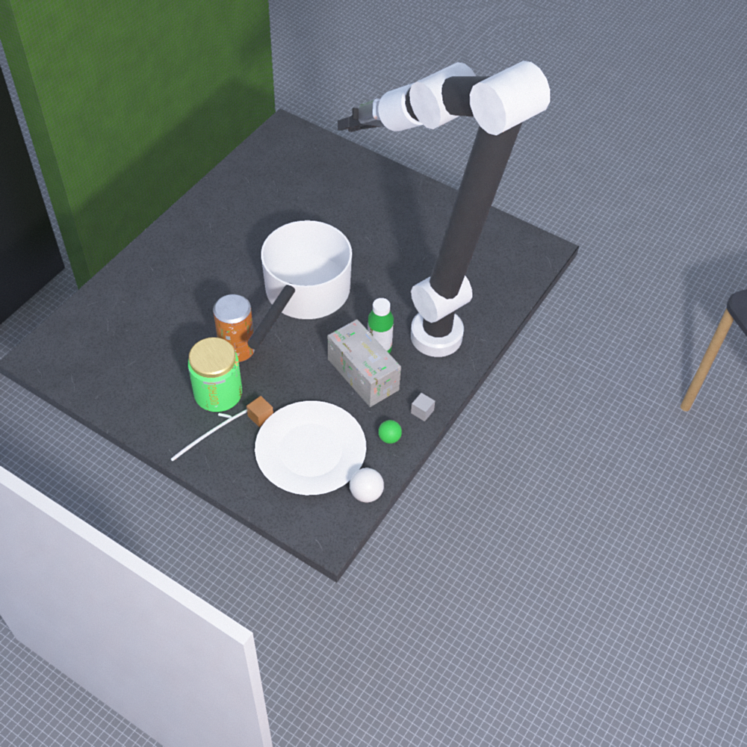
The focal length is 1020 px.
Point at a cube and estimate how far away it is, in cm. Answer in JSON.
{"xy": [259, 411], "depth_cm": 178.5}
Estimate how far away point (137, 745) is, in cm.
229.5
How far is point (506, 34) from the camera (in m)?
3.895
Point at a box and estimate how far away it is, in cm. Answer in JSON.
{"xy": [364, 362], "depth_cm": 180.3}
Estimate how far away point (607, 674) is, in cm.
242.1
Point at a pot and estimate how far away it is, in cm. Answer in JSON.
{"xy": [303, 266], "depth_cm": 202.7}
